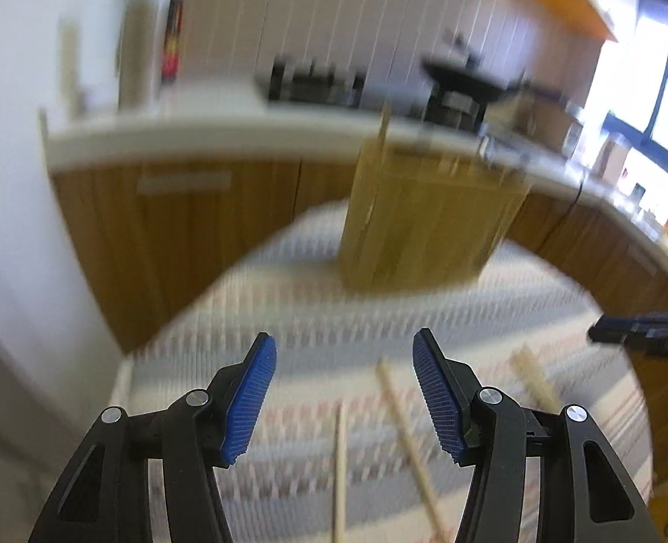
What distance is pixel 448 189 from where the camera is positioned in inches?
9.48

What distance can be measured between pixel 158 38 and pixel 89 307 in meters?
0.475

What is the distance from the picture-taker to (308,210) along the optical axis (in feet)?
1.620

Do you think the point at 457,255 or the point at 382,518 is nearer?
the point at 382,518

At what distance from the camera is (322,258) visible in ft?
1.144

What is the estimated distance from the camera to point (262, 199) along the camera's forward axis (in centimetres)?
45.4

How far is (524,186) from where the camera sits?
0.883 ft

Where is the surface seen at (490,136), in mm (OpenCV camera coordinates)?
(432, -374, 715)

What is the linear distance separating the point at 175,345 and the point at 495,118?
4.680ft

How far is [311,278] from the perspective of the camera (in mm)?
323

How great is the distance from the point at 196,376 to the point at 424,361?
0.192m

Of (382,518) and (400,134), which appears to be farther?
(400,134)

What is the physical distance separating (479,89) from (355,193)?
25.16 inches

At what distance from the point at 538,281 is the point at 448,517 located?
36.8 centimetres

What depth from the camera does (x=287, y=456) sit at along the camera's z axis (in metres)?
0.188

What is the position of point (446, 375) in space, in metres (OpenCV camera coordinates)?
(0.034, 0.032, 0.087)

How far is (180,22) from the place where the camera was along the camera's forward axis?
525mm

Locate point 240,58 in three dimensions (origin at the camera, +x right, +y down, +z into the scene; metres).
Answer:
(-0.289, -0.634, 0.732)

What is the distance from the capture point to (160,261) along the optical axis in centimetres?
46.9

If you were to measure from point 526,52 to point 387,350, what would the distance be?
1456 mm

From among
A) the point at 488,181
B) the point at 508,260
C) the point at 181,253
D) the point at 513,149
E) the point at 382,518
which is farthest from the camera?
the point at 513,149

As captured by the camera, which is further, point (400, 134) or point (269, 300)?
point (400, 134)

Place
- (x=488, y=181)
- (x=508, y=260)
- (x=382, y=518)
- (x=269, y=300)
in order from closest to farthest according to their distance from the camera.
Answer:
(x=382, y=518) < (x=488, y=181) < (x=269, y=300) < (x=508, y=260)
